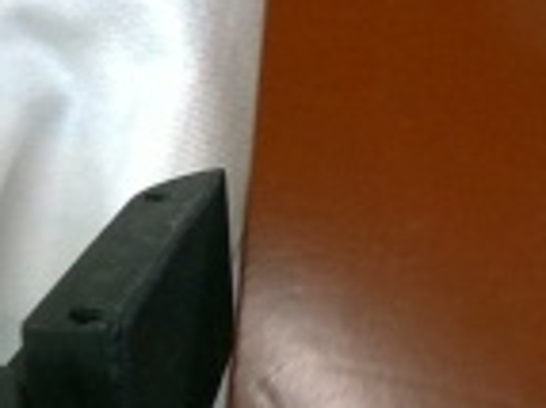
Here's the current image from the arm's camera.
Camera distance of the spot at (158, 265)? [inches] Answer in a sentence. The spot at (158, 265) is at a depth of 3.0 in.
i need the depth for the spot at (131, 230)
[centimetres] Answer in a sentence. From the viewpoint of this photo, the spot at (131, 230) is 8.2 cm away.
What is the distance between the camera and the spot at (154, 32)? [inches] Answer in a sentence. The spot at (154, 32) is at a depth of 5.9 in.
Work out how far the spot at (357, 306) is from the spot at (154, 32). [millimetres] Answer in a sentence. The spot at (357, 306) and the spot at (154, 32) sit about 89 mm from each other.
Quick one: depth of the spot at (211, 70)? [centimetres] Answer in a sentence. The estimated depth of the spot at (211, 70) from the camera is 14.9 cm.
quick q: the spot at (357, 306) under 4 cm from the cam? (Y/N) N
